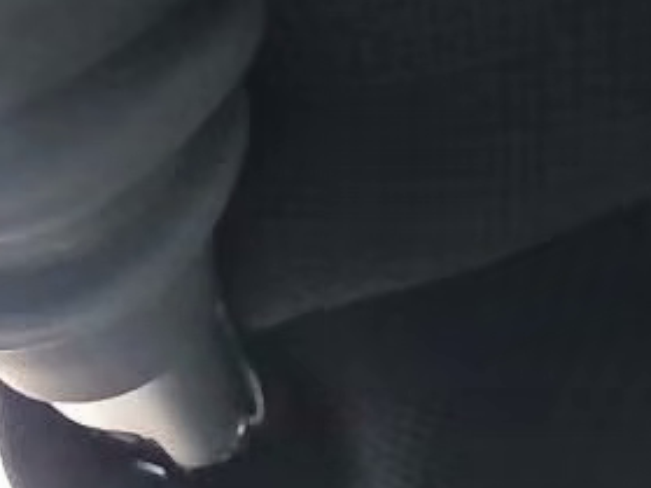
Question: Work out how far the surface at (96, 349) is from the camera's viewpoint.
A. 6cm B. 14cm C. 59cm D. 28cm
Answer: A. 6cm

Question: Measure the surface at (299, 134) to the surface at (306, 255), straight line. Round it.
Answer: 1cm.

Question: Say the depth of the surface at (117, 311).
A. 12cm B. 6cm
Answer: B. 6cm

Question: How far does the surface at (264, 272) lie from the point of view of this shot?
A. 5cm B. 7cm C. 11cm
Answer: B. 7cm

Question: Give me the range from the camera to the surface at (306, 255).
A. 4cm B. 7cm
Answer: B. 7cm

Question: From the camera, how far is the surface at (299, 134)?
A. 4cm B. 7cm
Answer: B. 7cm

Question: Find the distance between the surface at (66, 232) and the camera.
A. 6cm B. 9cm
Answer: A. 6cm

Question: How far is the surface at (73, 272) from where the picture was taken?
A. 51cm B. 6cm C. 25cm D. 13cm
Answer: B. 6cm

